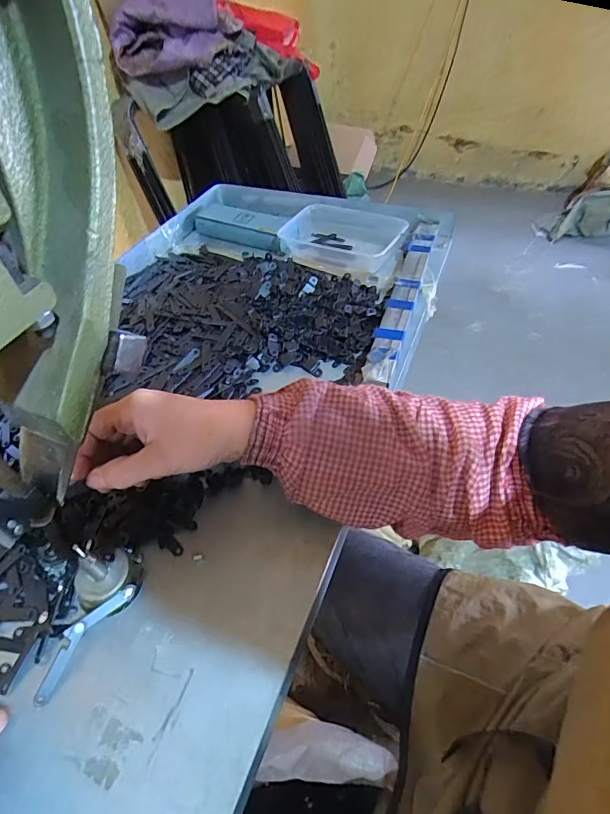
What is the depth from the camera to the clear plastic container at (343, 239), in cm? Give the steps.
Edges: (277, 231), (395, 254)
True size across the view ≈ 17.6 cm
Apparent size = √((395 − 277)² + (254 − 231)²) = 120 px
Focal length ≈ 450 px
Distance from the camera = focal length × true size ÷ apparent size = 450 × 17.6 ÷ 120 = 66.0 cm
